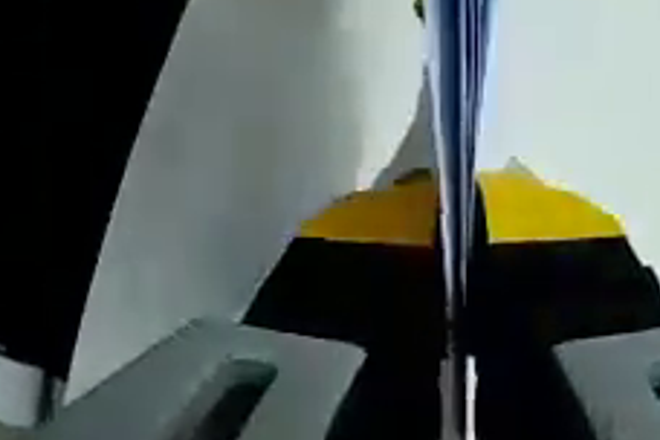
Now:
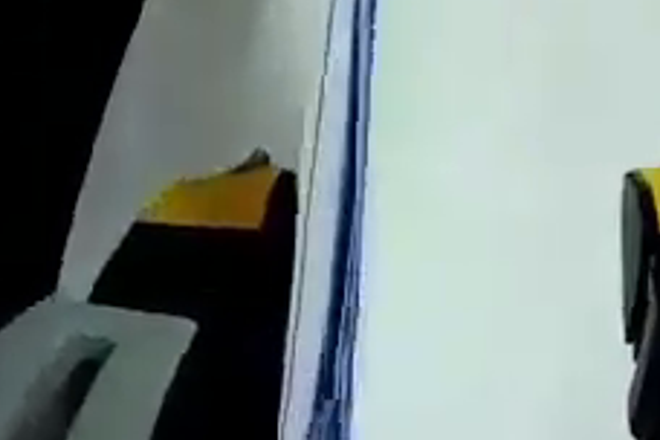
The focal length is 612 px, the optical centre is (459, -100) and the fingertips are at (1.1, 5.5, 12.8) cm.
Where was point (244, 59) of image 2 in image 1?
[320, 23]
